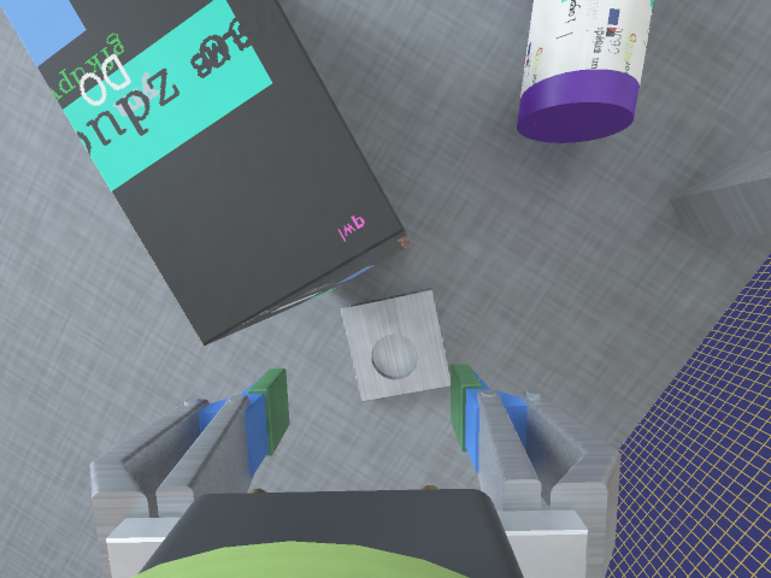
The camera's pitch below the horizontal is 83°.
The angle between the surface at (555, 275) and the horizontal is 0°.
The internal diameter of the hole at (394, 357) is 3.2 cm.
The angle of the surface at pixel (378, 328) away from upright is 90°.
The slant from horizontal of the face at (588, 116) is 90°.
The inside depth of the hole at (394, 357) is 0.6 cm.
